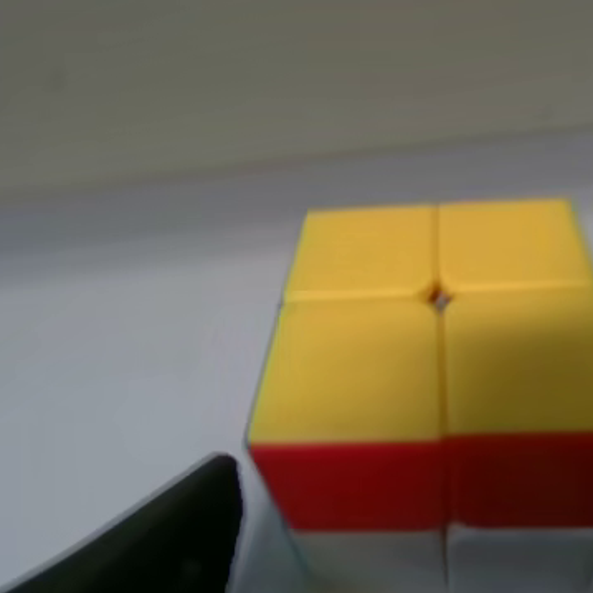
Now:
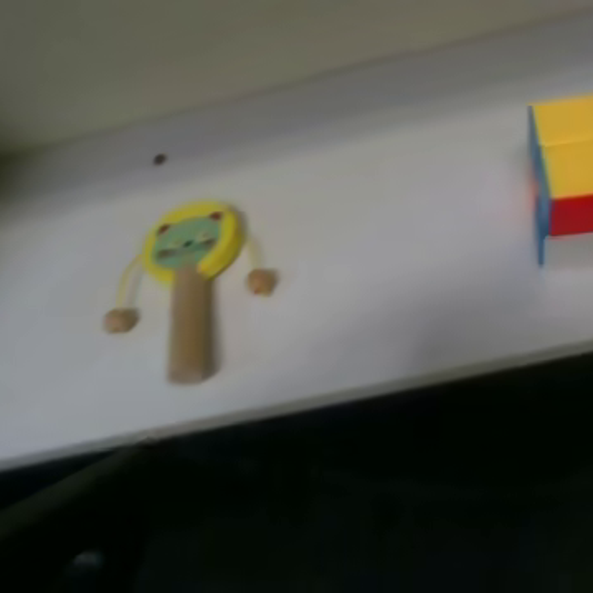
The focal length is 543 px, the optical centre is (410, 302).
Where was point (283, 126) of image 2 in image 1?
[29, 254]
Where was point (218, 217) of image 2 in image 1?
out of view
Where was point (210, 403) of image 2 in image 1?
out of view
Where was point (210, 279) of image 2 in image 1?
out of view
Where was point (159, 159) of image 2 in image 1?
out of view
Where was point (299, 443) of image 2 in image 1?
out of view
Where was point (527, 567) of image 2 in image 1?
out of view
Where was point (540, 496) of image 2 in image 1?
out of view
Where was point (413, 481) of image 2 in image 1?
out of view
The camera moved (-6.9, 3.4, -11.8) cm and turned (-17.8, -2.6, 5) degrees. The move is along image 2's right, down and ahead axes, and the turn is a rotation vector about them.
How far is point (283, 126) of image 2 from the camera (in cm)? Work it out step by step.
Match in image 1: (29, 254)
Lens distortion: small
With the camera's turn undone = (29, 254) rotated by (17.8, 2.6, -5) degrees = (30, 113)
Disparity in x = 30 − 283 = -253 px
Pixels from centre = 30 − 410 = -380 px
Depth = (focal length × move right − pixels from centre × move ahead) ÷ disparity = (543 × (-6.9) − (-380) × (-11.8)) ÷ (-253) = (-3746.7 − 4484) ÷ (-253) = -8230.7 ÷ (-253) = 32.5 cm
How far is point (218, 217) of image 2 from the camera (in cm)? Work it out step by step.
Match in image 1: out of view, so can't triangulate
Estimated depth ≈ 28.0 cm
